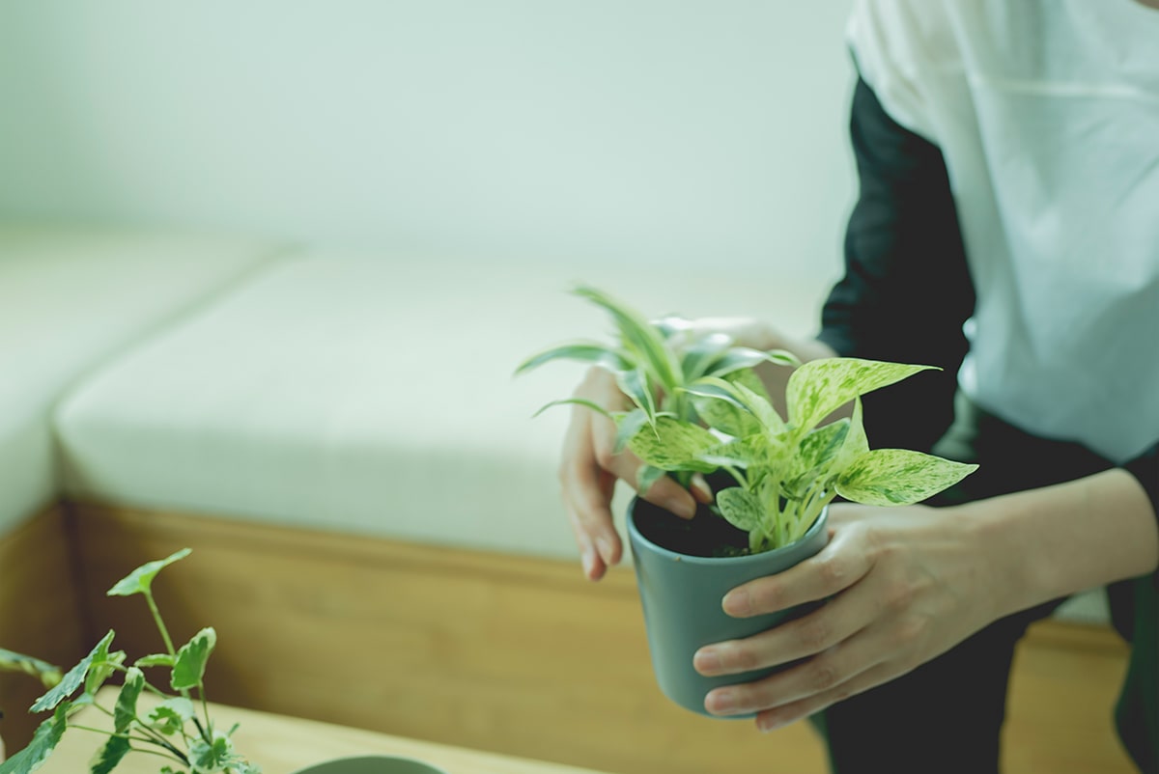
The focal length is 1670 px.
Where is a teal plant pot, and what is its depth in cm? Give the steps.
Location: (701, 593)
Opposite edges: (685, 705), (713, 513)
Size in the image = sqrt((713 - 685)**2 + (705 - 513)**2) = 194 px
Actual size ~ 11.6 cm
Distance = focal length * actual size / size in the image = 1670 * 11.6 / 194 = 99.9 cm
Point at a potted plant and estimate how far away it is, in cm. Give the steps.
Location: (742, 472)
Opposite edges: (703, 711), (749, 350)
Size in the image = sqrt((749 - 703)**2 + (711 - 350)**2) = 364 px
Actual size ~ 21.3 cm
Distance = focal length * actual size / size in the image = 1670 * 21.3 / 364 = 97.7 cm
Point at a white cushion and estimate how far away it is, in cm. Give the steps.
Location: (371, 399)
Opposite edges: (64, 445), (805, 329)
Size in the image = sqrt((805 - 64)**2 + (445 - 329)**2) = 750 px
Actual size ~ 75.9 cm
Distance = focal length * actual size / size in the image = 1670 * 75.9 / 750 = 169.0 cm
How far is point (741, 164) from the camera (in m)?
2.080
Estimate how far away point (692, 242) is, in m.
2.154
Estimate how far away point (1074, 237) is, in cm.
130.8
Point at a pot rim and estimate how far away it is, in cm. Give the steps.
Location: (720, 559)
Opposite edges: (632, 540), (812, 538)
Size in the image = sqrt((812 - 632)**2 + (540 - 538)**2) = 180 px
Actual size ~ 10.5 cm
Distance = focal length * actual size / size in the image = 1670 * 10.5 / 180 = 97.4 cm
